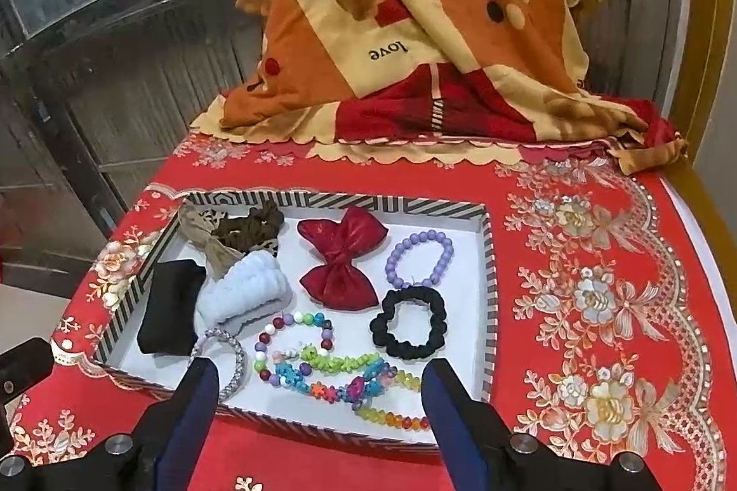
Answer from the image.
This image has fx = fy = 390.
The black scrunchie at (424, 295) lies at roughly 315 mm from the camera.
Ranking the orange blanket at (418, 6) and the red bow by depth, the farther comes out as the orange blanket.
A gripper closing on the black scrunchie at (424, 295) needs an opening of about 63 mm.
